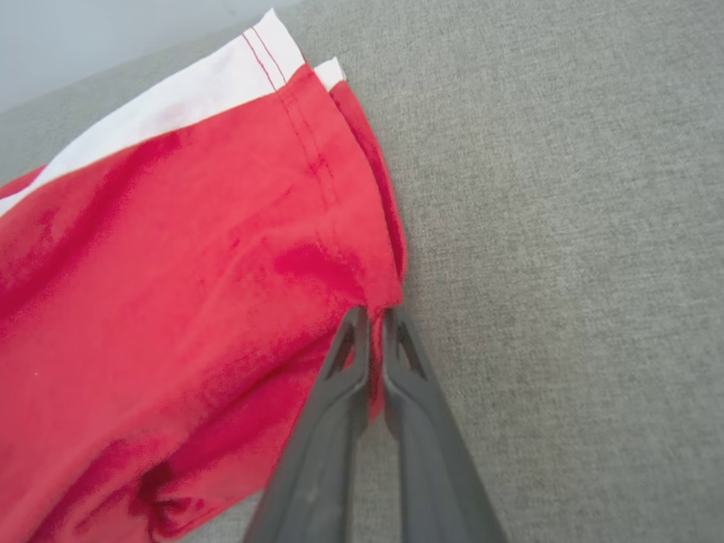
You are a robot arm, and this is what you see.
how far point column 503, row 22 from the garment at column 110, row 293
Measure in cm. Reply in plain English. -> As the crow flies, point column 503, row 22 to the garment at column 110, row 293 is 19.8 cm.
Estimate how far point column 441, row 245 lies from point column 584, row 206 in the physical scene. Measure in cm. Reply in plain English. -> Measured point to point, point column 584, row 206 and point column 441, row 245 are 4.6 cm apart.
Guess how far point column 535, row 28 is from the lens. Measure in cm. Reply in plain English. -> The depth at point column 535, row 28 is 16.0 cm.
What distance separates the garment at column 110, row 293 from the camera? Measure in cm. Reply in plain English. -> In camera coordinates, the garment at column 110, row 293 has a depth of 16.9 cm.
